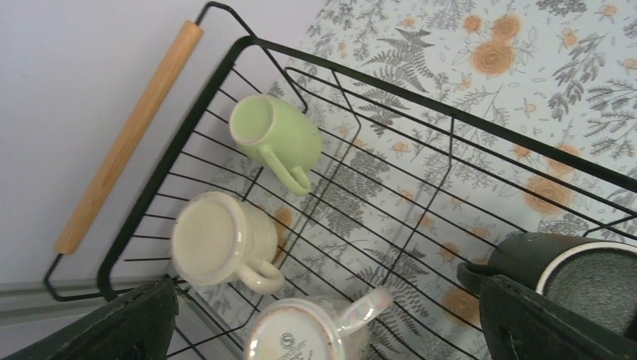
Question: Which direction, right or left as seen in the image, should the black mug seen at (578, 270) be nudged to get it farther from the green mug seen at (275, 134)?
Answer: Right.

Question: Reading the image from its left edge, does the green mug seen at (275, 134) come later than the black mug seen at (578, 270)?
Answer: No.

Question: Would it be a mistake to say the black mug seen at (578, 270) is farther from the camera than the green mug seen at (275, 134)?
Answer: Yes.

